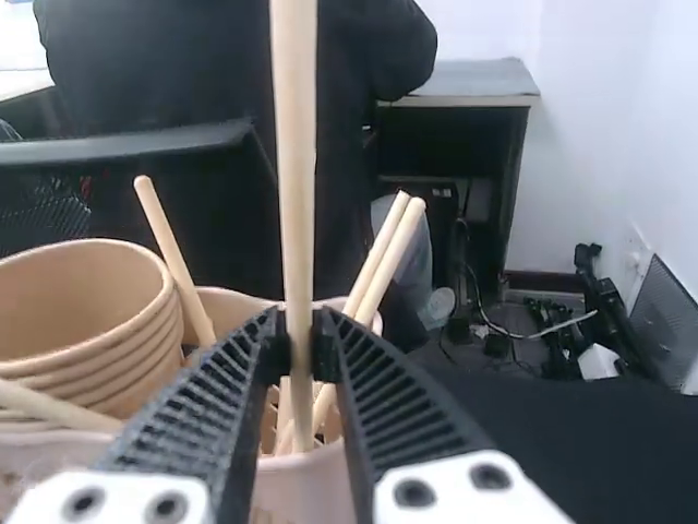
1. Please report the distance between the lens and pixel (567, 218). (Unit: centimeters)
Maybe 107.4 cm.
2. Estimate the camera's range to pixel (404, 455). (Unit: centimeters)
Roughly 8.6 cm.
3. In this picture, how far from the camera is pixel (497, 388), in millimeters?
Close to 369 mm.
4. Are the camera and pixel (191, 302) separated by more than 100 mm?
Yes
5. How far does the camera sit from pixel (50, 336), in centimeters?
That's 20.9 cm.
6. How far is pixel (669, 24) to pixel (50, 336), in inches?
roughly 41.2 in
